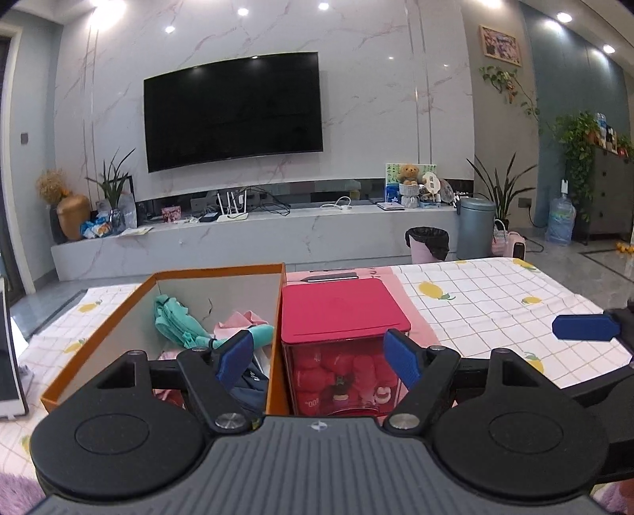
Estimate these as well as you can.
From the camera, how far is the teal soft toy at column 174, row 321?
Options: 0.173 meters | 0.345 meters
0.345 meters

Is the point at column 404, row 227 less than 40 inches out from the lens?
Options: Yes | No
No

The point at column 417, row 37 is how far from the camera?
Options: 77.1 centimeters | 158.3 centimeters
158.3 centimeters

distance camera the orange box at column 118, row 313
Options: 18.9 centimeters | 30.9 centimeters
30.9 centimeters

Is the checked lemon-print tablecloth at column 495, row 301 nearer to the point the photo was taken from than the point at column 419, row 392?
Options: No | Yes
No

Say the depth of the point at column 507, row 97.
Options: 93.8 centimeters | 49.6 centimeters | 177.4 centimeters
177.4 centimeters

